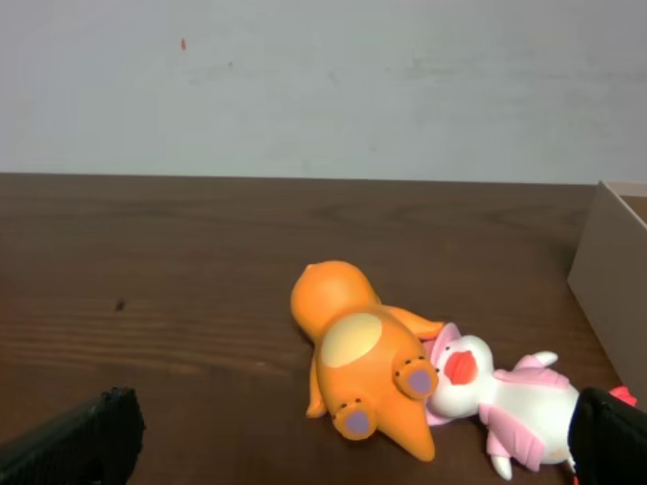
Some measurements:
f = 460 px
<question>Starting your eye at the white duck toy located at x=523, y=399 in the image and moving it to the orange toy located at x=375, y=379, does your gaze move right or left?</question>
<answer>Left</answer>
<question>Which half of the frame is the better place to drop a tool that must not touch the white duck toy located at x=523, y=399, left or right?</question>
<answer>Left</answer>
